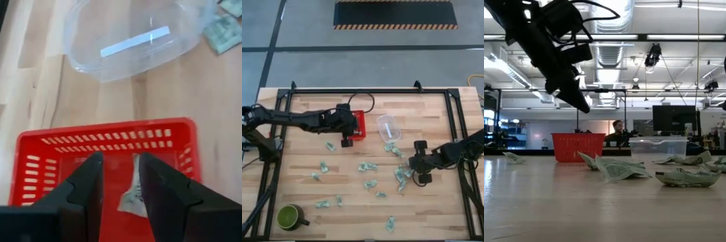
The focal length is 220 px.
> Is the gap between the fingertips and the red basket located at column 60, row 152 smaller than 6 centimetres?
Nope
